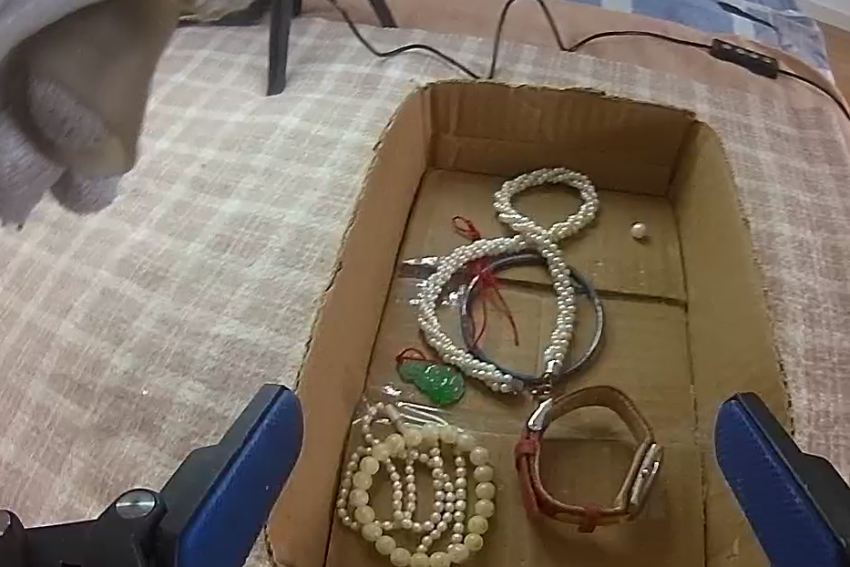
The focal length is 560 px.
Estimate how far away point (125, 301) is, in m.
0.26
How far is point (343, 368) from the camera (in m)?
0.22
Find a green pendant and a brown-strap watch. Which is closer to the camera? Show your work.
Green pendant: at (441, 383), depth ≈ 24.6 cm
Brown-strap watch: at (638, 482), depth ≈ 19.4 cm
Compare the depths: 19.4 < 24.6
Answer: brown-strap watch
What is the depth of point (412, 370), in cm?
24.8
